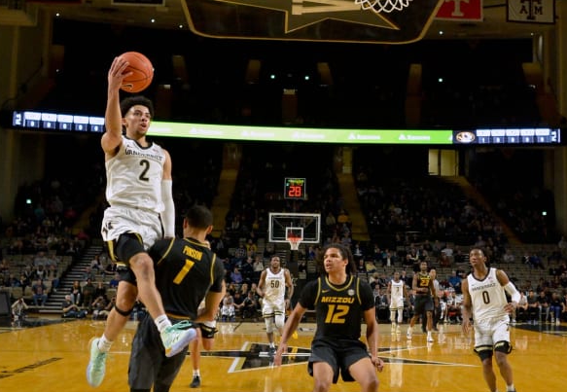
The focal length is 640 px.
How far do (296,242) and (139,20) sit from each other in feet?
61.8

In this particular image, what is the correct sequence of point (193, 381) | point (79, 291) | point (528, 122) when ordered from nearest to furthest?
point (193, 381), point (79, 291), point (528, 122)

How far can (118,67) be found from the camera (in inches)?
186

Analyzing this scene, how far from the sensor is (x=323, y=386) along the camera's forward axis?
535cm

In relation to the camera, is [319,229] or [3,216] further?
[3,216]

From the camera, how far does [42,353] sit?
39.2 feet

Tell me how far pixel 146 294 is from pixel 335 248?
2.23m

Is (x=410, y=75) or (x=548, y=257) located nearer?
(x=548, y=257)

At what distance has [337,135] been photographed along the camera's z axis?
33130 mm

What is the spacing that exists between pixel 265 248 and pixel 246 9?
1555 cm

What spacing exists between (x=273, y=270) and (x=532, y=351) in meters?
5.73

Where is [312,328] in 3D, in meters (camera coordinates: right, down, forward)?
(0.89, 4.05, 19.73)

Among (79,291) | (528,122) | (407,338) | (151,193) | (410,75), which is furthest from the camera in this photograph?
(410,75)

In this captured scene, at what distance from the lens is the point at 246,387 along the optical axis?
8.49 metres

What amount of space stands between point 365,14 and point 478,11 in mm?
9574

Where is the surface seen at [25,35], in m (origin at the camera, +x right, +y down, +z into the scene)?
(-12.79, -7.96, 32.17)

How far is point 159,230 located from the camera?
193 inches

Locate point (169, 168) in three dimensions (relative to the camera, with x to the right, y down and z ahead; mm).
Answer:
(-905, -217, 5141)

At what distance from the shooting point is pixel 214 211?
34.4 metres

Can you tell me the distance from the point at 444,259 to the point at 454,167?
1738cm

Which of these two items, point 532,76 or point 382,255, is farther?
point 532,76

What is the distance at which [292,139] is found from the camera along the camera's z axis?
32.8m

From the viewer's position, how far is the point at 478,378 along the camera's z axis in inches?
380
